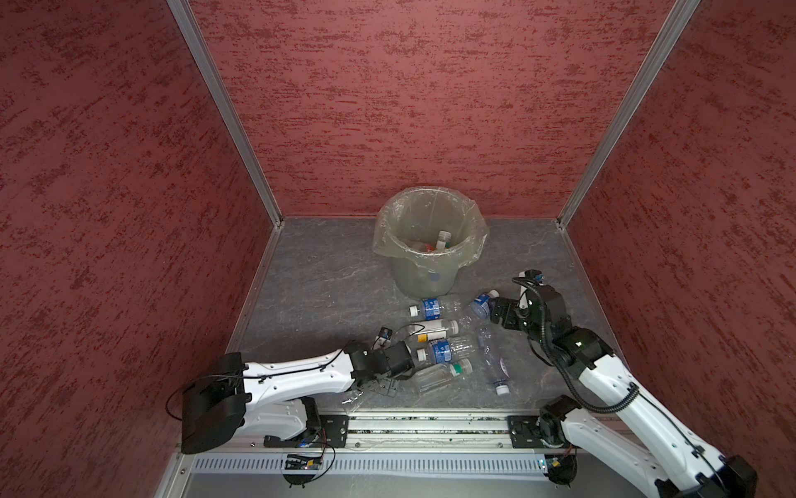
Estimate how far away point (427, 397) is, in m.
0.803
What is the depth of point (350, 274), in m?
1.071
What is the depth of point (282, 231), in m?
1.221
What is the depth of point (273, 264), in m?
1.109
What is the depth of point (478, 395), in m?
0.817
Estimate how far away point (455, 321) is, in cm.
91.6
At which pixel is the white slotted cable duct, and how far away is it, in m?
(366, 463), 0.725 m
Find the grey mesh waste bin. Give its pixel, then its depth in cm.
(428, 234), 102.1 cm
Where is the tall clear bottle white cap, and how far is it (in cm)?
(496, 357), 88.5 cm
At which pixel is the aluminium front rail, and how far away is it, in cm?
(369, 430), 77.7 cm
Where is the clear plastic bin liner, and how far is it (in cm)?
(434, 230), 101.0 cm
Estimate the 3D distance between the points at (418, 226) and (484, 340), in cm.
41.4
